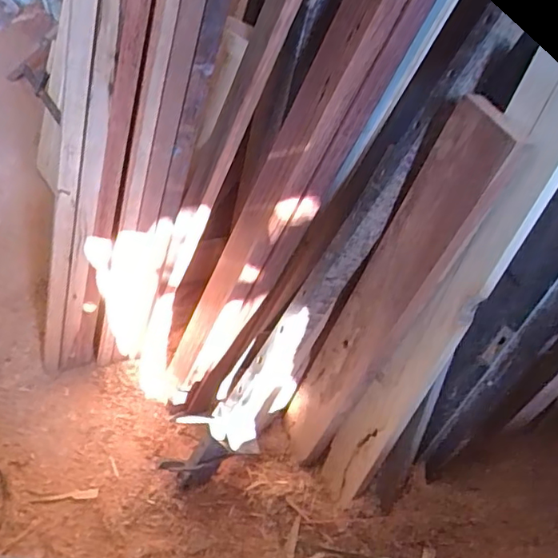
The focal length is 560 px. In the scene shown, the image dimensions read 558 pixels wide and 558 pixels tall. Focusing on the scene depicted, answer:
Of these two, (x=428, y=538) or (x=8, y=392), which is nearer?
(x=428, y=538)

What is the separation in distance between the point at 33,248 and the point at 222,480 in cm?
101.7

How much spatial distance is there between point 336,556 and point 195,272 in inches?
31.95

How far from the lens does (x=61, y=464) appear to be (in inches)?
48.36

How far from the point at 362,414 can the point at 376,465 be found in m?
0.104

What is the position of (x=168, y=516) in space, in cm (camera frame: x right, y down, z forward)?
(-22.5, 48.3, 113.1)

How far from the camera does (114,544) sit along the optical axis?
110.6 centimetres

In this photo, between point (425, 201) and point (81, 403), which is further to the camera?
point (81, 403)

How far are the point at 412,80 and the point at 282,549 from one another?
876 millimetres

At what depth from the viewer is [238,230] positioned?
103.4 centimetres

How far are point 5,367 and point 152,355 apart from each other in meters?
0.374

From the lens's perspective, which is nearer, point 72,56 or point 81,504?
point 72,56

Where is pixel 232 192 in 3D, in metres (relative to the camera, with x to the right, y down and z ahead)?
(-0.112, -0.208, 1.333)

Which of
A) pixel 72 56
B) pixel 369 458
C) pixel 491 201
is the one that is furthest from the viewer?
pixel 369 458

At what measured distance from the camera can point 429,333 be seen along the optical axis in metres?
0.837

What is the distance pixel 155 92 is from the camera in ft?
2.992

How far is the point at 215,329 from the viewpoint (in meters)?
1.117

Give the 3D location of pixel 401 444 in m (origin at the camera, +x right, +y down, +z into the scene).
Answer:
(0.219, 0.295, 0.993)

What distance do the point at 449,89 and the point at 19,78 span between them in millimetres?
2222

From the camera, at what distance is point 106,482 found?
119.5cm

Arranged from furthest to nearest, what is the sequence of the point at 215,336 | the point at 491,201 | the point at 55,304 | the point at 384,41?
the point at 55,304 → the point at 215,336 → the point at 384,41 → the point at 491,201

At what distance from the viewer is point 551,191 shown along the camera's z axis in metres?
0.679

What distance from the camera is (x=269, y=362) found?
38.25 inches
